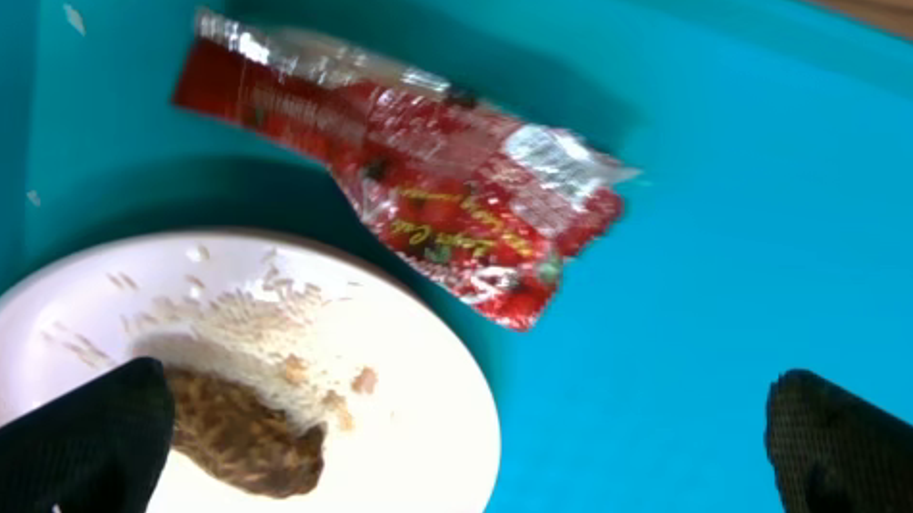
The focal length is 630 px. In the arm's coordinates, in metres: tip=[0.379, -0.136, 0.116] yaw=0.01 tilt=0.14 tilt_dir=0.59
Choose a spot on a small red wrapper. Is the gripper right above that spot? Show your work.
Small red wrapper: at (477, 189)
Spot straight below the gripper: (435, 180)
Gap right in the image ≈ 0.011 m
Gap up in the image ≈ -0.003 m
Image right, in the arm's axes = (cos(yaw), sin(yaw)) = (cos(0.01), sin(0.01)) = (1.000, 0.010)
Image up, in the arm's axes = (-sin(yaw), cos(yaw)) = (-0.010, 1.000)
Move = gap right × image right + gap up × image up = 0.011 × (1.000, 0.010) + (-0.003) × (-0.010, 1.000) = (0.011, -0.003) m
Goal = tip + move = (0.379, -0.136) + (0.011, -0.003) = (0.390, -0.139) m
Distance to move = √(0.011² + (-0.003)²) = 0.011 m
Lined up (within 0.02 m)? 0.011 < 0.02, so yes
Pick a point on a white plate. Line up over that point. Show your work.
White plate: at (83, 316)
Spot straight below the gripper: (435, 180)
Gap right in the image ≈ -0.120 m
Gap up in the image ≈ -0.058 m
Image right, in the arm's axes = (cos(yaw), sin(yaw)) = (cos(0.01), sin(0.01)) = (1.000, 0.010)
Image up, in the arm's axes = (-sin(yaw), cos(yaw)) = (-0.010, 1.000)
Move = gap right × image right + gap up × image up = -0.120 × (1.000, 0.010) + (-0.058) × (-0.010, 1.000) = (-0.119, -0.059) m
Goal = tip + move = (0.379, -0.136) + (-0.119, -0.059) = (0.260, -0.195) m
Distance to move = √((-0.119)² + (-0.059)²) = 0.133 m
Already lined up (within 0.02 m)? 0.133 ≥ 0.02, so no
